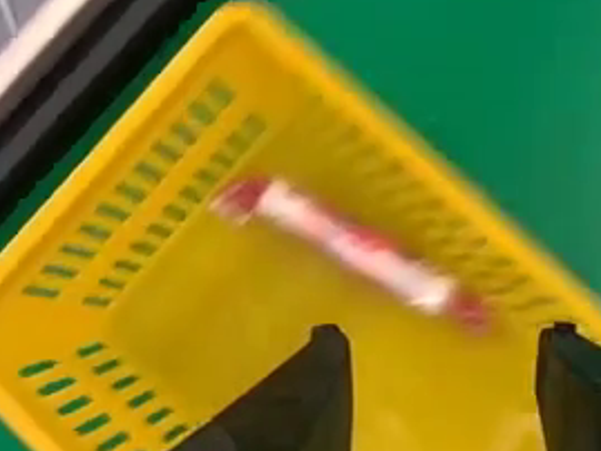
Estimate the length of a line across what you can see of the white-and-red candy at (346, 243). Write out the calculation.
Physical size ~ 8.5 cm
Endpoints: (232, 187), (491, 315)
Apparent size = sqrt((491 - 232)**2 + (315 - 187)**2) = 289 px
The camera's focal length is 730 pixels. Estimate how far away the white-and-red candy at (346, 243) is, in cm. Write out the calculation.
Depth = focal length * physical size / apparent size = 730 * 8.5 / 289 = 21.5 cm
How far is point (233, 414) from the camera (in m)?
0.077
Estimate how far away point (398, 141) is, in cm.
16.7
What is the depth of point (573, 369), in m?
0.090
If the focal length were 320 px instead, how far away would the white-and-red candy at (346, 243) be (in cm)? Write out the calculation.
Depth = focal length * physical size / apparent size = 320 * 8.5 / 289 = 9.4 cm
